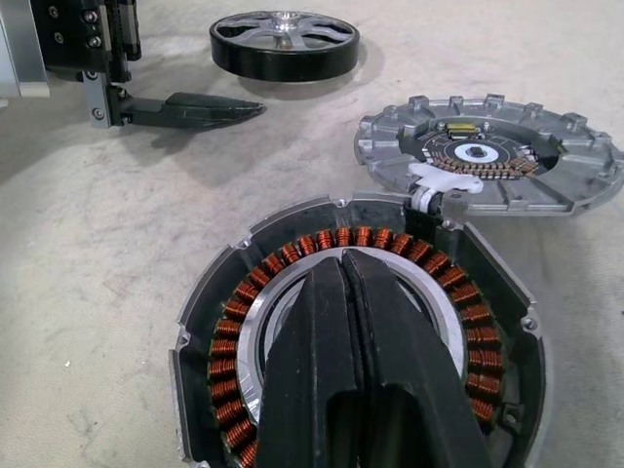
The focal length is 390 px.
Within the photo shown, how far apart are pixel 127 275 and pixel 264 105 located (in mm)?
118

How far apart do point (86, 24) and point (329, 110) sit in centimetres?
11.6

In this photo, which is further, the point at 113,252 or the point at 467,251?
the point at 113,252

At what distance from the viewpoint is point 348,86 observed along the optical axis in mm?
214

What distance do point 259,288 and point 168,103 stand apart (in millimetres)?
139

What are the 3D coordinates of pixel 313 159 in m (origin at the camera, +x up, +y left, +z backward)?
(0.035, -0.002, -0.179)

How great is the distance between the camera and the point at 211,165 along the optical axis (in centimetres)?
19.0

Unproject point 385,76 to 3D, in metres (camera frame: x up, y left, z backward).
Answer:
(0.089, -0.043, -0.214)

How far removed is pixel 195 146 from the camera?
0.201 m

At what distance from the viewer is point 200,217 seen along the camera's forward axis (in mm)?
168

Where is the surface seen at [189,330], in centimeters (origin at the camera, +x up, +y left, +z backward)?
(-2.6, 3.3, -10.7)

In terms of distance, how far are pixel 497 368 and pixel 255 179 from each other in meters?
0.124

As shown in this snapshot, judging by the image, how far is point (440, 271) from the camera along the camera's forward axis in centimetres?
11.0

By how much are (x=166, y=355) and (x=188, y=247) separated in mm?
46

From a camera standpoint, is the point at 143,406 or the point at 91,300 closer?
the point at 143,406

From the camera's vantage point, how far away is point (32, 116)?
10.07 inches

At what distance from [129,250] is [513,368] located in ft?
0.480

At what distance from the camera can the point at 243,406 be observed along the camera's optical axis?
0.320ft

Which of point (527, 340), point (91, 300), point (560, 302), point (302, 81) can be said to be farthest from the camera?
point (302, 81)

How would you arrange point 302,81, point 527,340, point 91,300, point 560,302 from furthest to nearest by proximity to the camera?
point 302,81 > point 91,300 > point 560,302 > point 527,340

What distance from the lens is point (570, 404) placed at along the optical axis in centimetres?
10.1

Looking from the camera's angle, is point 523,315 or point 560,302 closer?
point 523,315

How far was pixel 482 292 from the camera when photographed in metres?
0.105
